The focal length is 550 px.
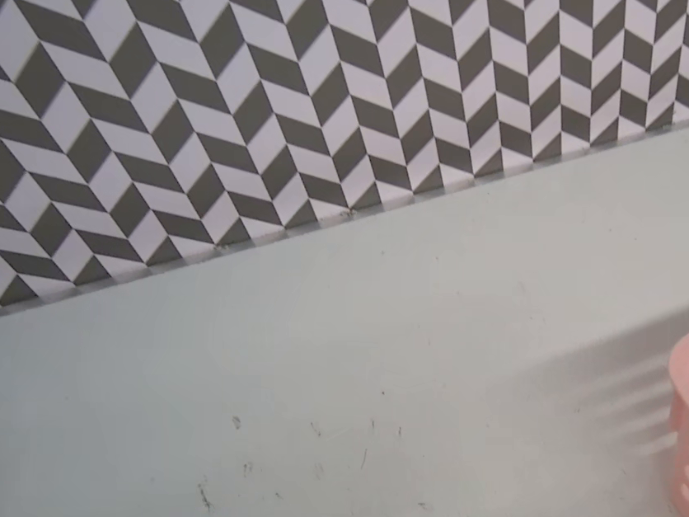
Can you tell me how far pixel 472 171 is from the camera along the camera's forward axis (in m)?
0.44

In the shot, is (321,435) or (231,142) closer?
(321,435)

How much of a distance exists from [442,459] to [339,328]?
0.11 m

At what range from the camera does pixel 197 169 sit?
1.389ft

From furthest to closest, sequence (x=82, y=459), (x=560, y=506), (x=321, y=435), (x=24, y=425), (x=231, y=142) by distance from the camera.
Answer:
(x=231, y=142), (x=24, y=425), (x=82, y=459), (x=321, y=435), (x=560, y=506)

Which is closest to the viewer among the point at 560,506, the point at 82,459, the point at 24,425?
the point at 560,506

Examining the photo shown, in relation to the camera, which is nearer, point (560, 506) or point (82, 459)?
point (560, 506)

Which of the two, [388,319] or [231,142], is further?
[231,142]

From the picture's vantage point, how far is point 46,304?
45.5 cm

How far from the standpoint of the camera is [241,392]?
1.082 ft

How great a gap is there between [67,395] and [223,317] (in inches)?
3.67

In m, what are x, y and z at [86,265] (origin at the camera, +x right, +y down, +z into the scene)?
(-0.170, 0.011, 0.455)

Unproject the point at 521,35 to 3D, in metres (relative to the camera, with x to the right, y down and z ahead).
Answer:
(0.124, -0.141, 0.389)

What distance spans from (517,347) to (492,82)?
0.636ft

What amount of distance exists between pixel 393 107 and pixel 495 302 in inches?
6.11

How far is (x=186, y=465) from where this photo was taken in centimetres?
30.2

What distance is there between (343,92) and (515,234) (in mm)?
143

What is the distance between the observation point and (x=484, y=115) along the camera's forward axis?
417 mm

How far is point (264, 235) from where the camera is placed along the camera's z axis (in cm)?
45.0

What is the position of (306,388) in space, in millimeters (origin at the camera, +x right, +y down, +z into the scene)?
(-19, 69, 318)

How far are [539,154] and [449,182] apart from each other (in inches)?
2.95

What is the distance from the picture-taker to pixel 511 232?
0.36m

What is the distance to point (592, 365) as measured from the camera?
27.2 cm
